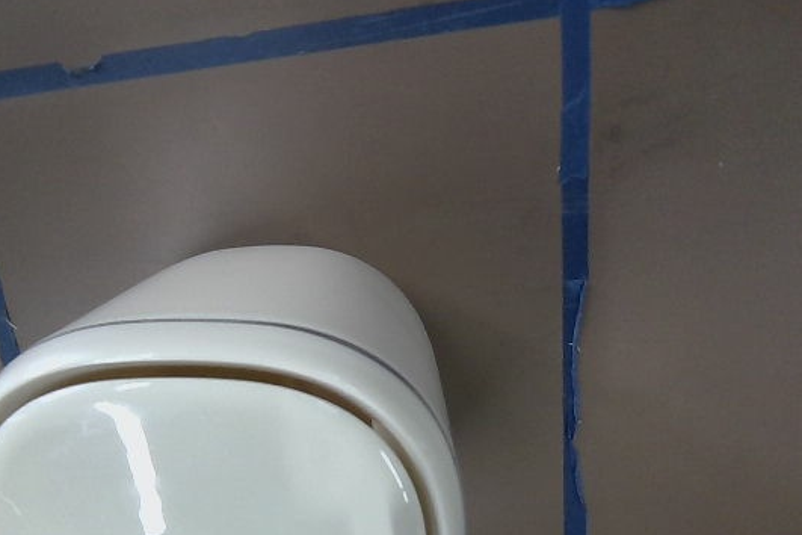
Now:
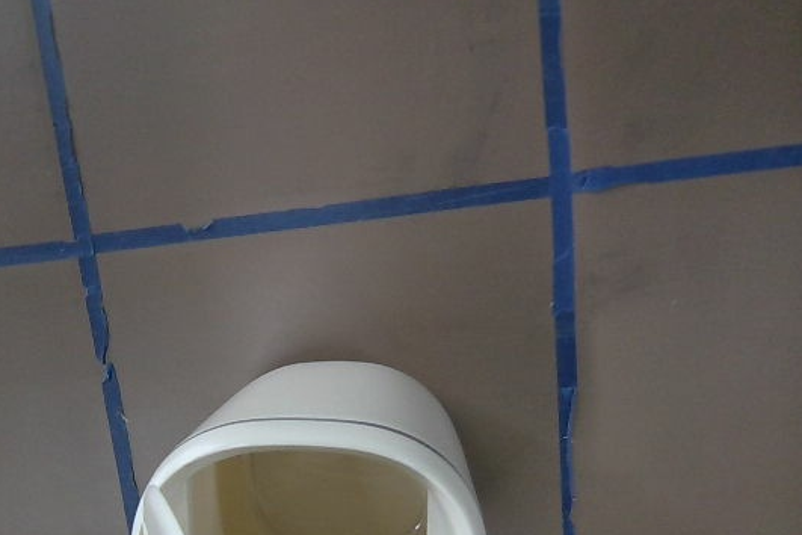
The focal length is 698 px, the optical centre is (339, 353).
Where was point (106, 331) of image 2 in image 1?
out of view
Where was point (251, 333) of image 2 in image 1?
[164, 212]
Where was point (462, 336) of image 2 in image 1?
[439, 213]
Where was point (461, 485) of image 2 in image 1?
[421, 416]
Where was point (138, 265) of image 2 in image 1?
[9, 122]
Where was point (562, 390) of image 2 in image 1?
[569, 283]
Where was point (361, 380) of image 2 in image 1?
[298, 269]
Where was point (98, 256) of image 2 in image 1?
out of view
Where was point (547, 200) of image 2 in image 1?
[556, 21]
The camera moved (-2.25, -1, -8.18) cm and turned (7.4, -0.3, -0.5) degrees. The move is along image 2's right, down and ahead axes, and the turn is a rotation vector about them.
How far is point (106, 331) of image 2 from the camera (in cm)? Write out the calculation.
In image 1: out of view, so can't triangulate
Estimated depth ≈ 37.5 cm
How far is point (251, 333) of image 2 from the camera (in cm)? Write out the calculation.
In image 1: (164, 212)
Lens distortion: small
Corrected for the turn = (164, 212) rotated by (-7.4, 0.3, 0.5) degrees = (172, 303)
Shift in x = 172 - 251 = -79 px
Pixels from centre = 172 - 339 = -167 px
Depth = (focal length × move right - pixels from centre × move ahead) / shift = (698 × (-2.25) - (-167) × (-8.18)) / (-79) = (-1570.5 - 1366.06) / (-79) = -2936.56 / (-79) = 37.2 cm
